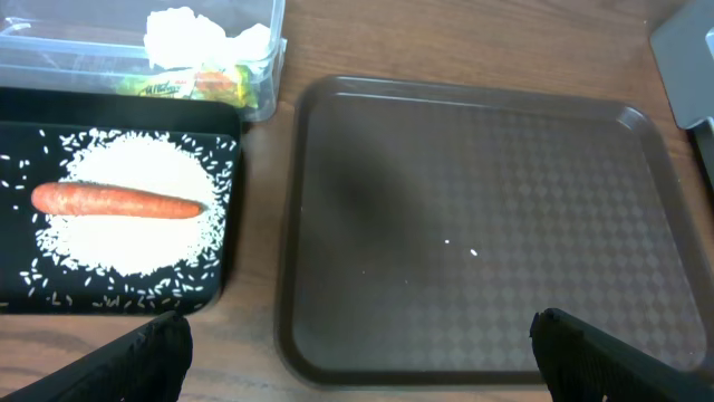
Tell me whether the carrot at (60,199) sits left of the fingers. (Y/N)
Y
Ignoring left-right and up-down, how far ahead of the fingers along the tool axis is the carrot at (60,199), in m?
0.194
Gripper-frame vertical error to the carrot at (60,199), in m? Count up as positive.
-0.056
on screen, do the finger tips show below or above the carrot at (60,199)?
below
